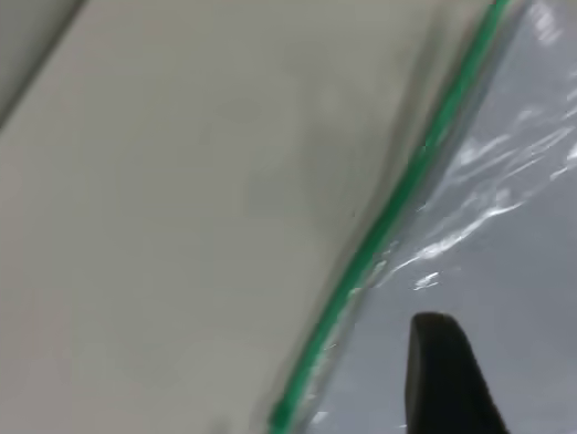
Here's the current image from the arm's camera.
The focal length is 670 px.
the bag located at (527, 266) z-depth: 0.403 m
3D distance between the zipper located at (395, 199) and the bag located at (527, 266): 0.090 m
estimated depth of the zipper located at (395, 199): 0.390 m
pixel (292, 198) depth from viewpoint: 0.391 m
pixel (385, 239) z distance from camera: 0.384 m
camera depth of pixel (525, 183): 0.410 m
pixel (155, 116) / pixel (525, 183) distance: 0.223 m
